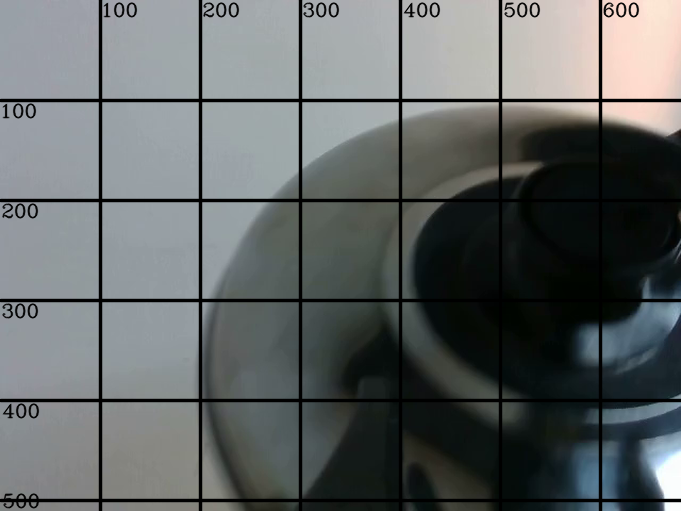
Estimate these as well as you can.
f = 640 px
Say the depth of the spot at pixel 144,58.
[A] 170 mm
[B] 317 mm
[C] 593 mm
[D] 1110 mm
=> [B] 317 mm
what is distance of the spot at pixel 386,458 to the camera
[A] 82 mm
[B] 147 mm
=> [A] 82 mm
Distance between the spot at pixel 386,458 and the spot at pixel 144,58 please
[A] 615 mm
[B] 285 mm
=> [B] 285 mm
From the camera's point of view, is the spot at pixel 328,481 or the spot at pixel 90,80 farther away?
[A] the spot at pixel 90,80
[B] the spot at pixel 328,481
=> [A] the spot at pixel 90,80
